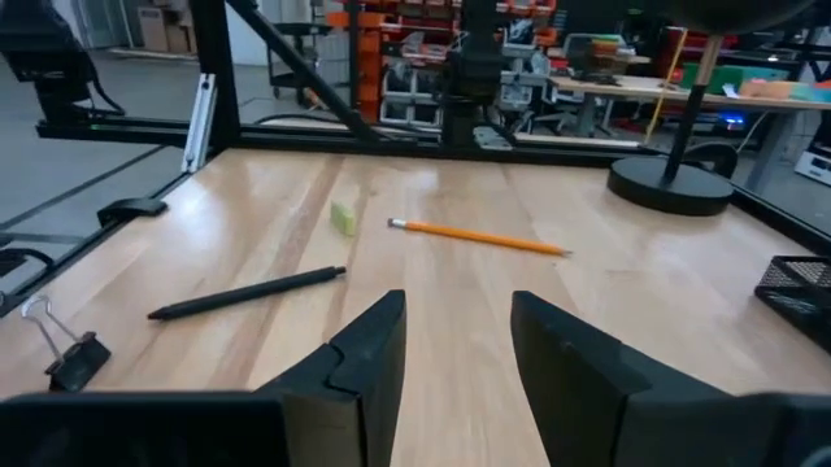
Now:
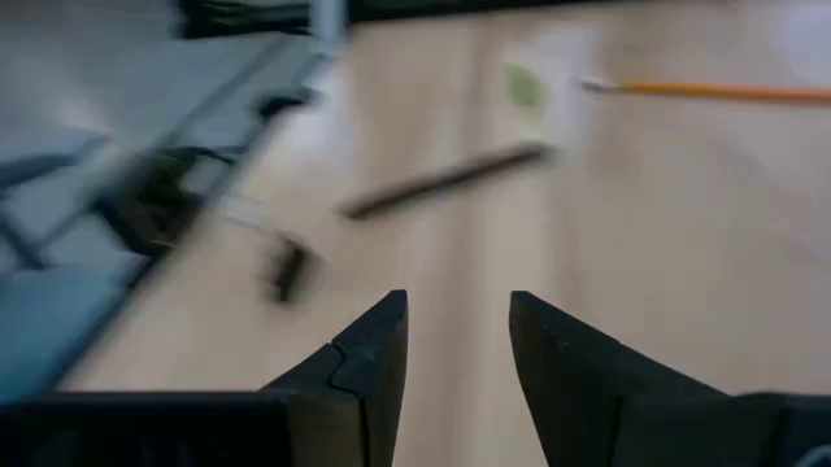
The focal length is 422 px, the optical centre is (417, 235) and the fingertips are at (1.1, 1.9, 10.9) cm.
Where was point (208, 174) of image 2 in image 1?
[24, 275]
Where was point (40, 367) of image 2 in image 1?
out of view
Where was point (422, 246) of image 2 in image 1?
[214, 347]
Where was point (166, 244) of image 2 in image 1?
out of view
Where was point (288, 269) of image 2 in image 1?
[70, 361]
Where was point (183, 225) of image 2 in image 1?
out of view
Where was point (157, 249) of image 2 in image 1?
out of view
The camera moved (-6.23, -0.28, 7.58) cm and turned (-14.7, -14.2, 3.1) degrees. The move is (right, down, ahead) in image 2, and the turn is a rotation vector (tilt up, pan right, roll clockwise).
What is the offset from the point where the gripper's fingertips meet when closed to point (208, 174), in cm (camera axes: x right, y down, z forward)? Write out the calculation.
In image 1: (24, 275)
Lens distortion: small, but the parallax is too slight for a reliable depth
Depth by eye ≈ 31.0 cm
Right of the camera ≈ -15.5 cm
Down from the camera ≈ -4.6 cm
Offset = (right, down, depth) - fingertips = (-15.5, -4.6, 31.0) - (1.1, 1.9, 10.9) = (-16.6, -6.5, 20.1) cm
Between the fingers? no
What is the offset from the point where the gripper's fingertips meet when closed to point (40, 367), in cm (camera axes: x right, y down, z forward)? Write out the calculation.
In image 1: out of view, so can't triangulate
Depth by eye ≈ 20.5 cm
Right of the camera ≈ -18.5 cm
Down from the camera ≈ 6.5 cm
Offset = (right, down, depth) - fingertips = (-18.5, 6.5, 20.5) - (1.1, 1.9, 10.9) = (-19.6, 4.6, 9.6) cm
Between the fingers? no
